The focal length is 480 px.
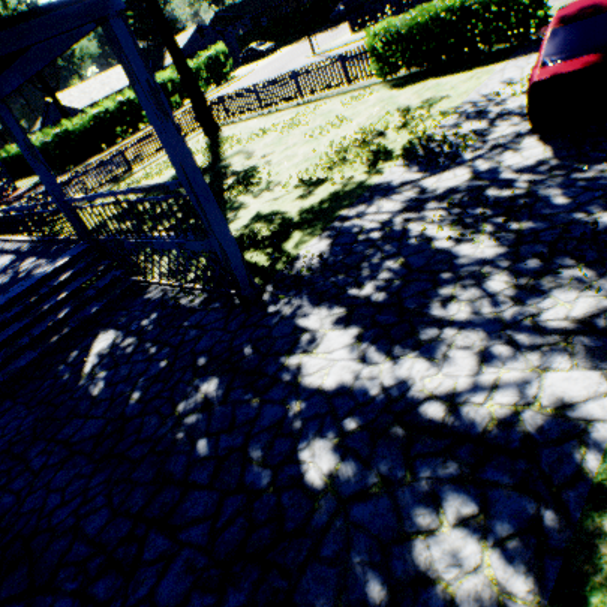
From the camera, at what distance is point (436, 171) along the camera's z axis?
9.06 m

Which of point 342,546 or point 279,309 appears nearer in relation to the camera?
point 342,546

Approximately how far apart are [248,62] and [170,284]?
51.5 meters

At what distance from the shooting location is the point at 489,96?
11.5 meters

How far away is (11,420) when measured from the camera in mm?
7211

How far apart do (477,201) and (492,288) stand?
7.71 feet

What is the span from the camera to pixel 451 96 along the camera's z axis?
12705 millimetres

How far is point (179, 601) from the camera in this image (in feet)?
12.5

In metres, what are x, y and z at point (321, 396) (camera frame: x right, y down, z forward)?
(0.18, 1.00, 5.21)

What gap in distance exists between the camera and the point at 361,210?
8.87m

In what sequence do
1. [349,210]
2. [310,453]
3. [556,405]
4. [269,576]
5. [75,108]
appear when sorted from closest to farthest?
1. [269,576]
2. [556,405]
3. [310,453]
4. [349,210]
5. [75,108]

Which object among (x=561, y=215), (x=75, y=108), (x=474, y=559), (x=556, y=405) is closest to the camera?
(x=474, y=559)

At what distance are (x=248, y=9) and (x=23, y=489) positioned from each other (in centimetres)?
7327

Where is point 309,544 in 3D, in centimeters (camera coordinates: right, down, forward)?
(4, 193, 384)

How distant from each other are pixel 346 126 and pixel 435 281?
946 cm

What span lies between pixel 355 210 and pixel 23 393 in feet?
22.0

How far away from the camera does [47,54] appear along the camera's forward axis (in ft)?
22.5

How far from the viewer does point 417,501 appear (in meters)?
3.85

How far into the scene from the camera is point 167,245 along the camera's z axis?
8.19m

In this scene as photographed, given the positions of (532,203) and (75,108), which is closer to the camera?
(532,203)

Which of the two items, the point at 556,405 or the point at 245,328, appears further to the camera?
the point at 245,328

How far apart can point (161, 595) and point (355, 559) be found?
168cm

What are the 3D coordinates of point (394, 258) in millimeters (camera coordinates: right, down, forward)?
(1289, -648, 7042)
